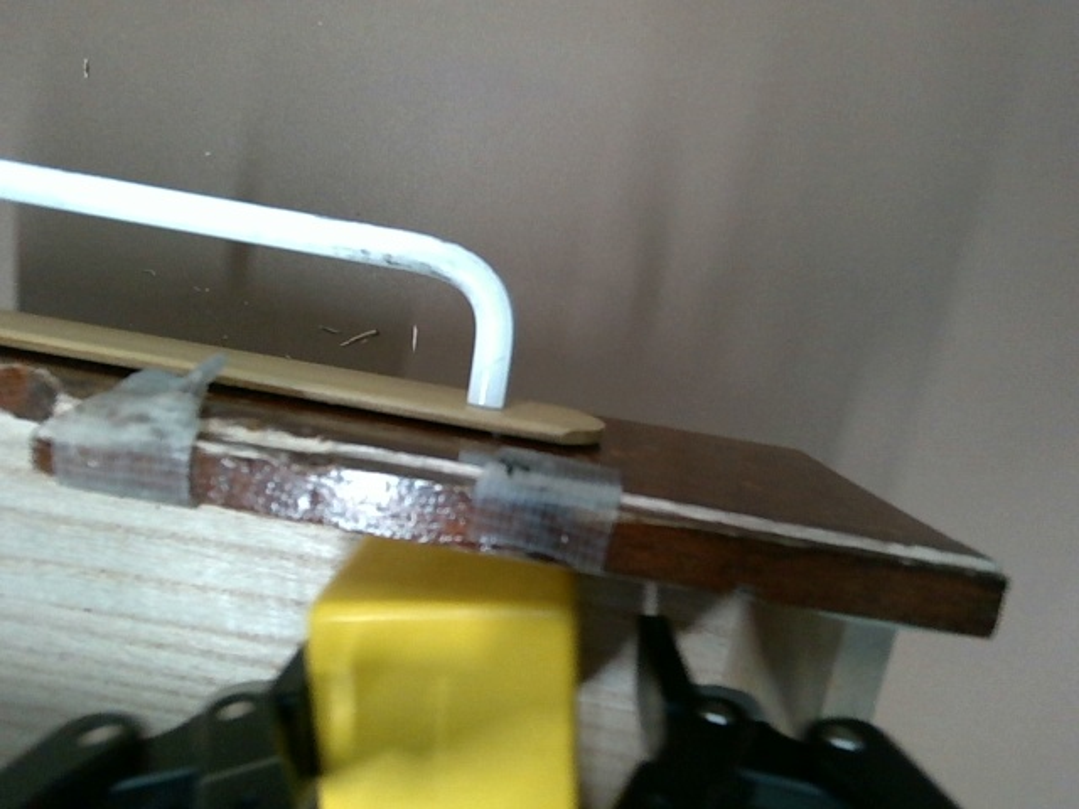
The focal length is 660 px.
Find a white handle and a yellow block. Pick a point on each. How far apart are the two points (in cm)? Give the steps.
White handle: at (42, 186), depth ≈ 12.2 cm
Yellow block: at (444, 649), depth ≈ 11.8 cm
Gap in the image plane ≈ 11.5 cm
Depth gap = 12.2 − 11.8 = 0.4 cm
Distance = √(gap in the image plane² + depth gap²) = √(11.5² + 0.4²) = 11.5 cm
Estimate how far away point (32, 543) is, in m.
0.17
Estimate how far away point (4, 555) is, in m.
0.17
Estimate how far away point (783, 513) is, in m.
0.10
